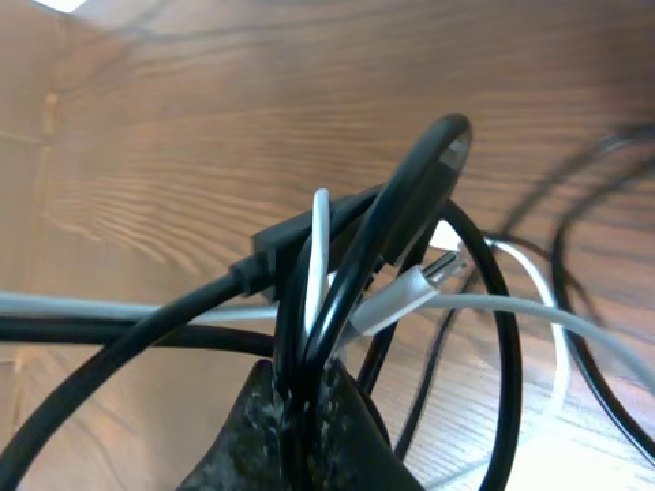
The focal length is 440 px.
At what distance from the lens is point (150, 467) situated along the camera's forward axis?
1.353ft

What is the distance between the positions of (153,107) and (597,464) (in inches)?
18.40

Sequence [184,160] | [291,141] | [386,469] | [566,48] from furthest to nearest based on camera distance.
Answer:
[184,160] > [291,141] > [566,48] > [386,469]

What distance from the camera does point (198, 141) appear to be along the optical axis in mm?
396

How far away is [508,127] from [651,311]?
0.320ft

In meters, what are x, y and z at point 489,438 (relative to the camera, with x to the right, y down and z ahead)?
(0.075, 0.090, 0.213)

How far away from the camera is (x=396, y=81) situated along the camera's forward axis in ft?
0.85

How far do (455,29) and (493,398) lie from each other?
7.39 inches

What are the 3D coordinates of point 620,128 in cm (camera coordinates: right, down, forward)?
(11.8, -4.7, 18.9)

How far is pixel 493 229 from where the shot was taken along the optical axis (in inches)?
8.63

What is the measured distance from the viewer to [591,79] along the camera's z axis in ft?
0.65

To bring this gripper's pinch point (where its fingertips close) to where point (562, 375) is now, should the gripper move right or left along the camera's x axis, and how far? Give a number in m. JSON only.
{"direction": "right", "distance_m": 0.108}

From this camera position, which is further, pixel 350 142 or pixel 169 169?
pixel 169 169

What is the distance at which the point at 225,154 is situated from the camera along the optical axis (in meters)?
0.37

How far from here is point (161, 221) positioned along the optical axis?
1.409ft

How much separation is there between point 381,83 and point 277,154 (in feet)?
0.31

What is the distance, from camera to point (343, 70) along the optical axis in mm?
288

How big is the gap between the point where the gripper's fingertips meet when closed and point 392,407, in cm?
16.7

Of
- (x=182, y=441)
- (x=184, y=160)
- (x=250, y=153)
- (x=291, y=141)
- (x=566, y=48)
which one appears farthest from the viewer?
(x=184, y=160)

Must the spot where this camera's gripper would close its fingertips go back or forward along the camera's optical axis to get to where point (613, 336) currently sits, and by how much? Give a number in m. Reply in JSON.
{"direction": "forward", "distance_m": 0.091}

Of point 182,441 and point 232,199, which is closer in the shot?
point 232,199

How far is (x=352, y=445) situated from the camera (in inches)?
2.55

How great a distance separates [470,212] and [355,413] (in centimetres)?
17.2

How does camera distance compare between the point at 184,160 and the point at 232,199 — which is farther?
the point at 184,160

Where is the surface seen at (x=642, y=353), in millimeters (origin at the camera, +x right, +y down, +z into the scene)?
(120, 41, 179)

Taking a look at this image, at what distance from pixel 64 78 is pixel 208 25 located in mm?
417

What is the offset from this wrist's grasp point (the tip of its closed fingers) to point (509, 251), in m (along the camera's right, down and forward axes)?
(0.093, -0.032, 0.119)
